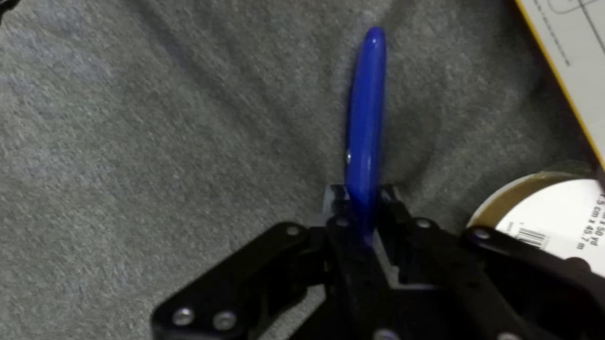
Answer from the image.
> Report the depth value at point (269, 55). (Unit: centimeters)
Point (269, 55) sits about 17.4 cm away.
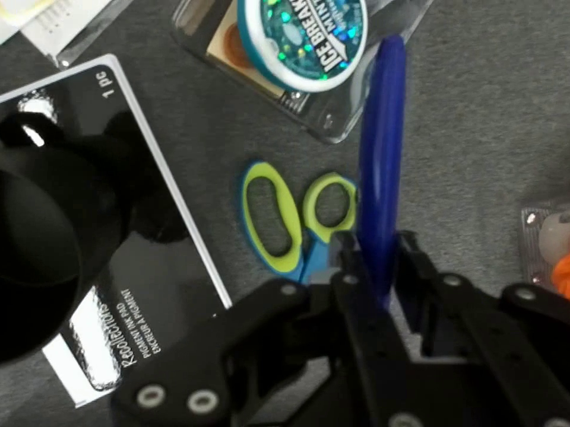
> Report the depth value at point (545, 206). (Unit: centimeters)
Point (545, 206) sits about 34.3 cm away.
